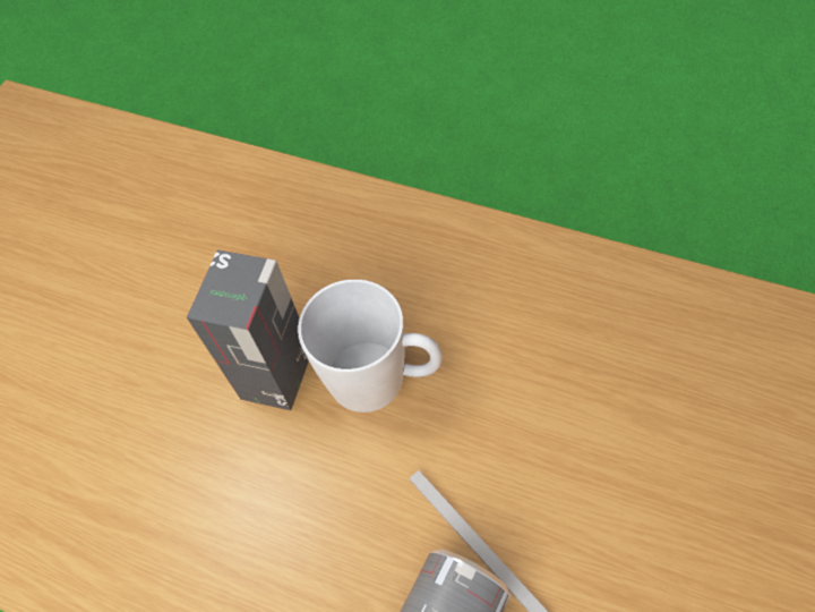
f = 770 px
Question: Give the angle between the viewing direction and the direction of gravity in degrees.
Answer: 31

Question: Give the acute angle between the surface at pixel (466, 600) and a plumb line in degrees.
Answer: 74

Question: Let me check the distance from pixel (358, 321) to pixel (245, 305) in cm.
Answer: 14

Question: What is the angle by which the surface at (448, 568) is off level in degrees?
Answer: 21

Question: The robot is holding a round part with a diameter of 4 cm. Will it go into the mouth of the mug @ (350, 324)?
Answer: yes

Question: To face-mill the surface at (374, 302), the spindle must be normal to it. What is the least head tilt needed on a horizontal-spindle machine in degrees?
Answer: 3

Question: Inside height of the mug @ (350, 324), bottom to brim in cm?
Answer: 9

